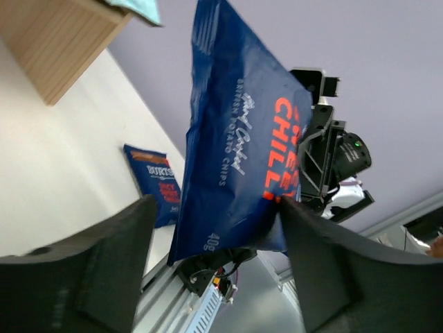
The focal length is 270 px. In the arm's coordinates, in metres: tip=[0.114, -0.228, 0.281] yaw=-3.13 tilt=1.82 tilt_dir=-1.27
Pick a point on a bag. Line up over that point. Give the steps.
Bag: pixel (239, 146)
Spot straight below the gripper: (219, 204)
Error right in the image: about -0.024 m (measured in the arm's xy plane; from this camera angle, the point appears right of the landing spot)
Error up in the image: about -0.013 m (measured in the arm's xy plane; from this camera angle, the point appears above the landing spot)
Image right, in the arm's axes = (cos(yaw), sin(yaw)) = (cos(-3.13), sin(-3.13)) = (-1.000, -0.012)
Image up, in the arm's axes = (-sin(yaw), cos(yaw)) = (0.012, -1.000)
Move = error right * image right + error up * image up = -0.024 * (-1.000, -0.012) + (-0.013) * (0.012, -1.000) = (0.024, 0.013) m
Target = tip + move = (0.114, -0.228) + (0.024, 0.013) = (0.138, -0.215) m
Distance to move = sqrt(0.024^2 + 0.013^2) = 0.027 m
Lined up before the move (within 0.02 m)? 0.027 >= 0.02, so no
